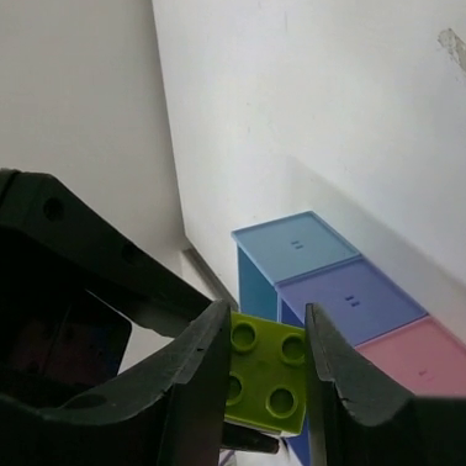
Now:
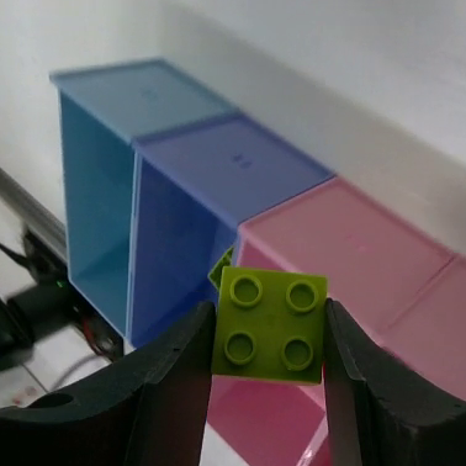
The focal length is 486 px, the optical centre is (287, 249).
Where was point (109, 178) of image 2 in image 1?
[273, 295]
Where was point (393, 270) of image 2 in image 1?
hidden
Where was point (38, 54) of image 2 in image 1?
[237, 196]
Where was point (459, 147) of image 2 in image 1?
out of view
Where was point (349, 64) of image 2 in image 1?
[431, 235]
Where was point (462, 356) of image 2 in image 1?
out of view
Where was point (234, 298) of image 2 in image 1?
moved
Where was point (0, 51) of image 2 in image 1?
[215, 189]
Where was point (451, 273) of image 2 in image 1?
out of view
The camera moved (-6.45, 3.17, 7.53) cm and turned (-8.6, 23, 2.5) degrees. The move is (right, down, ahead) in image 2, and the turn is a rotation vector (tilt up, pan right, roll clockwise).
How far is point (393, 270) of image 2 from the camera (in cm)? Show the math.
Same point in image 1: hidden, so can't triangulate
Depth ~ 21.3 cm
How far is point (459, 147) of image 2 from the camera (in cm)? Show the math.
Same point in image 1: out of view, so can't triangulate
Depth ~ 21.0 cm
